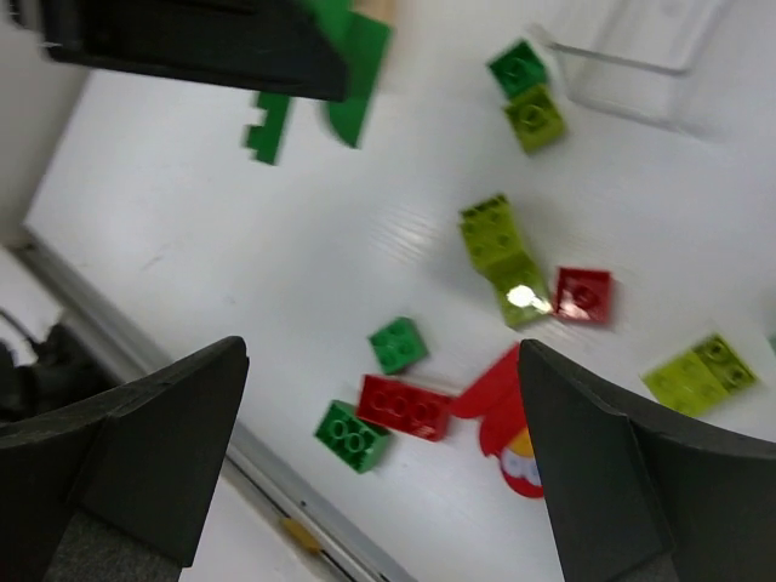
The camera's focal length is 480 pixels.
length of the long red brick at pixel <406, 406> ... 0.067 metres
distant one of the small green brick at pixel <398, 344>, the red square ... The small green brick
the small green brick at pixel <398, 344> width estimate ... 0.036 metres
